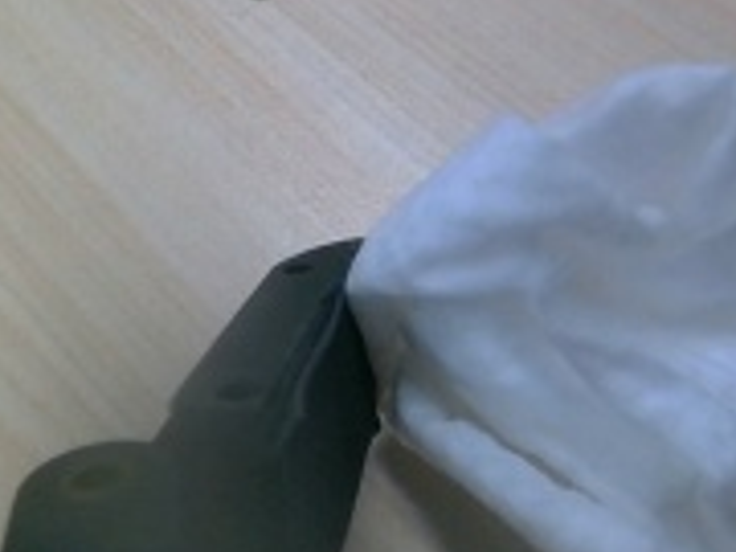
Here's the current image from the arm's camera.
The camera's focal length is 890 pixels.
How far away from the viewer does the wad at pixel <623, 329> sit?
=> Depth: 0.084 m.
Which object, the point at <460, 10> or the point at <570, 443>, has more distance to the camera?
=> The point at <460, 10>, I'd say.
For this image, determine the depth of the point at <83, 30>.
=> 0.169 m, roughly.
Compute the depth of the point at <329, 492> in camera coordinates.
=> The point at <329, 492> sits about 0.080 m away.
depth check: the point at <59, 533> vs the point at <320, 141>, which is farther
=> the point at <320, 141>
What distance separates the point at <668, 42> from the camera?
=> 0.139 m from the camera.
